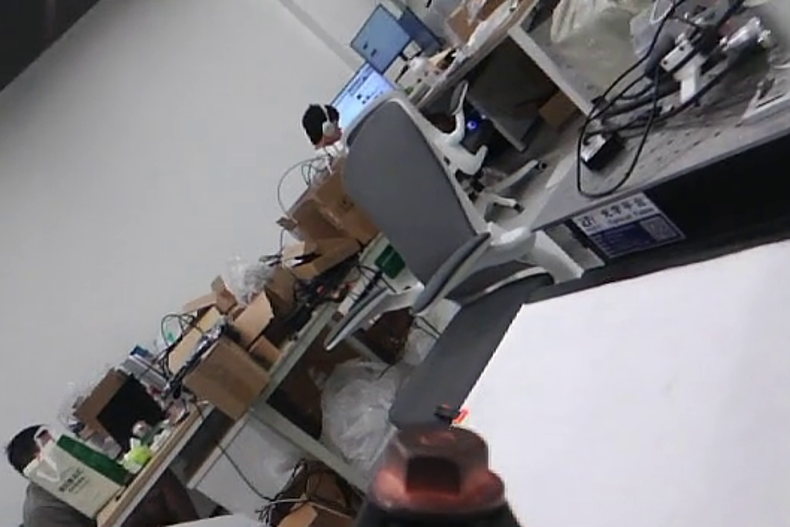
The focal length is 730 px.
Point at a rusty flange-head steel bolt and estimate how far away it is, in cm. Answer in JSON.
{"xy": [435, 474], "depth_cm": 10.2}
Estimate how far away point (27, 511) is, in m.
2.656
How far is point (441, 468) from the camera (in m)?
0.102
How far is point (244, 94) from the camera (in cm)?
366.6
